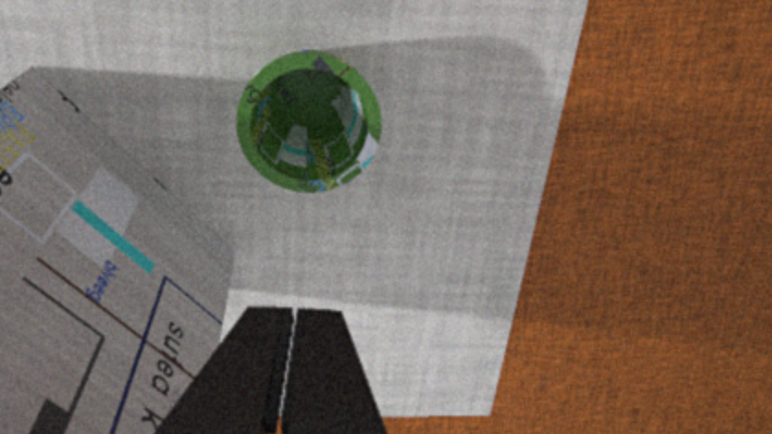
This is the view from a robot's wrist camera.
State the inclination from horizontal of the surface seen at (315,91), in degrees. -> 0
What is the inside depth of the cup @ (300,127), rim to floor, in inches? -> 1.4
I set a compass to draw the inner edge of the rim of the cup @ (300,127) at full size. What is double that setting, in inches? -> 1.5
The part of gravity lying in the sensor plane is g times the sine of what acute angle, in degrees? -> 29
